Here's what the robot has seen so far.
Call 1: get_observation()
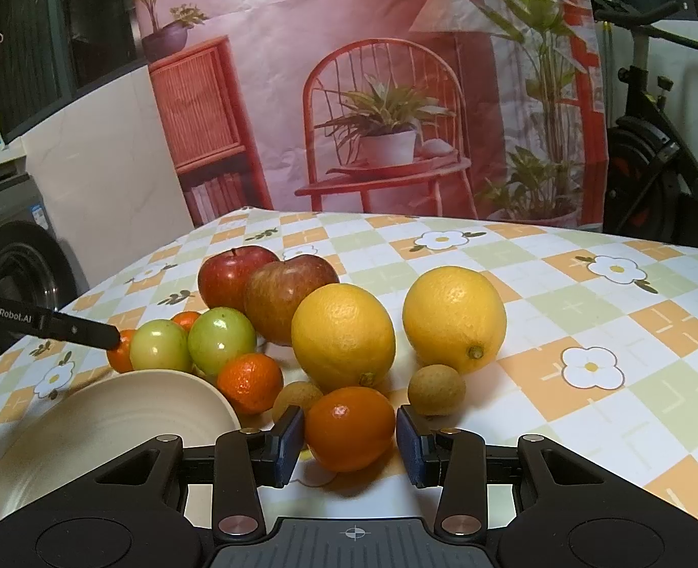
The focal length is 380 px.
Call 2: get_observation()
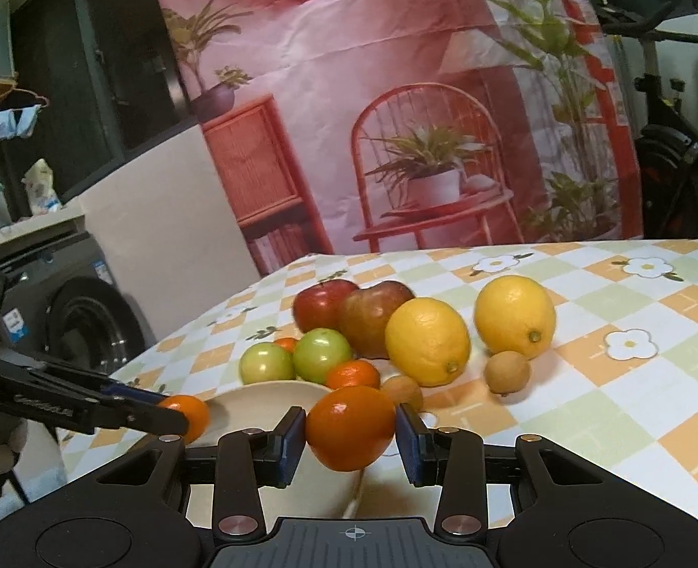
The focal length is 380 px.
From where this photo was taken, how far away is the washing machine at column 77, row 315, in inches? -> approx. 44.1 in
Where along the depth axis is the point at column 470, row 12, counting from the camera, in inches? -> approx. 32.3 in
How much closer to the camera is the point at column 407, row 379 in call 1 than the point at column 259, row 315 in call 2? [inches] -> 12.6 in
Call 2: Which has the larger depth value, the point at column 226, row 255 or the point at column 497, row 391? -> the point at column 226, row 255
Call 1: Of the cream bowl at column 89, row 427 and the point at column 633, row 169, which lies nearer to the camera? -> the cream bowl at column 89, row 427
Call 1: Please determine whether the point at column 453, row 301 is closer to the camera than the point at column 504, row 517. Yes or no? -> no
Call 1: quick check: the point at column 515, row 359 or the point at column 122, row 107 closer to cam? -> the point at column 515, row 359
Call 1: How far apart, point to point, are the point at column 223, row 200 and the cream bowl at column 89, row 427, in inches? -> approx. 30.6 in
